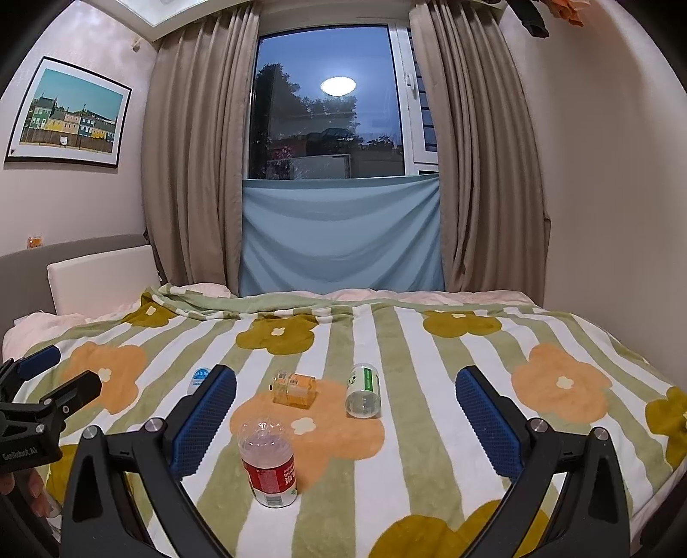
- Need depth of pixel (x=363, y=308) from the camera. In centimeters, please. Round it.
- about 85 cm
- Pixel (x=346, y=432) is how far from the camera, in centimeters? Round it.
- about 37 cm
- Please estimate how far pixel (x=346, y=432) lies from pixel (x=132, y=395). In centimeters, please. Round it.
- about 47 cm
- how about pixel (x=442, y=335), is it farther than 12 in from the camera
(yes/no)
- yes
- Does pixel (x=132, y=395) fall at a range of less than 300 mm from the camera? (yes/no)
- no
